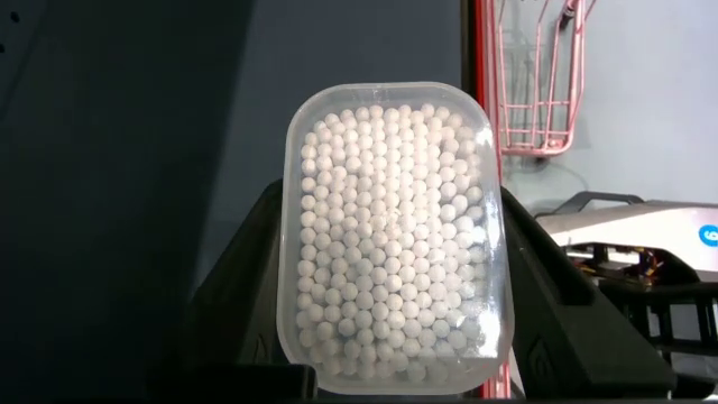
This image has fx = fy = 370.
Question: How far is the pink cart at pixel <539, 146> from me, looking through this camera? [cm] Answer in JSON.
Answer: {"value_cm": 119.1}

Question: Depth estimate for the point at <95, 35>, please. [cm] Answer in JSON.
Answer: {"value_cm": 25.5}

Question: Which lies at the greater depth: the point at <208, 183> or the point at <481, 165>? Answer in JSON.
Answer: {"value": "point at <208, 183>"}

